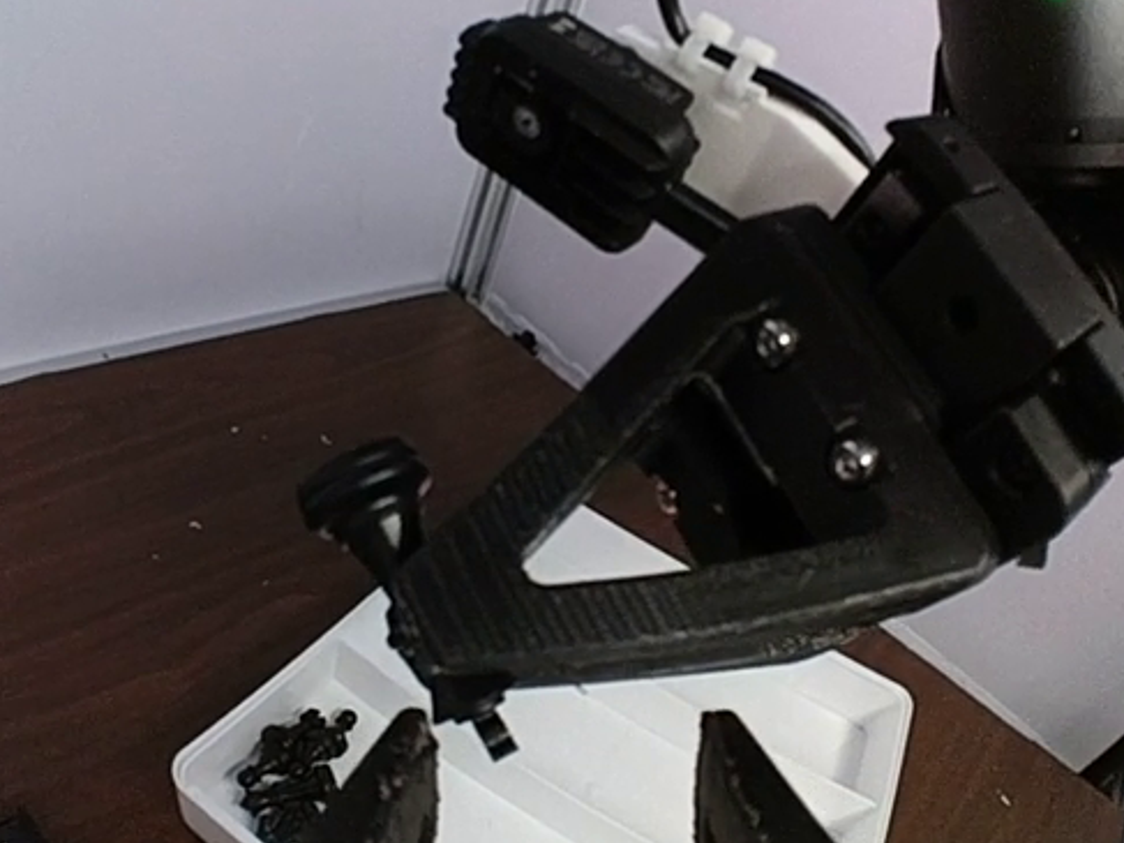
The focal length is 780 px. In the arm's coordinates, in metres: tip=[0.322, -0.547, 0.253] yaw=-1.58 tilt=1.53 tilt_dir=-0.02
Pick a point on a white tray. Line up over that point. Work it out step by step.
White tray: pixel (594, 800)
Where the gripper would land: (568, 748)
Gap right in the image ≈ 0.085 m
Gap up in the image ≈ 0.129 m (as if seen from straight overhead; perspective puts the point's pixel below the landing spot)
Image right, in the arm's axes = (cos(yaw), sin(yaw)) = (cos(-1.58), sin(-1.58)) = (-0.009, -1.000)
Image up, in the arm's axes = (-sin(yaw), cos(yaw)) = (1.000, -0.009)
Move = gap right × image right + gap up × image up = 0.085 × (-0.009, -1.000) + 0.129 × (1.000, -0.009) = (0.128, -0.086) m
New position = tip + move = (0.322, -0.547) + (0.128, -0.086) = (0.450, -0.633) m
Length of the move = √(0.128² + (-0.086)²) = 0.154 m
Lined up to begin with (within 0.02 m)? 0.154 ≥ 0.02, so no
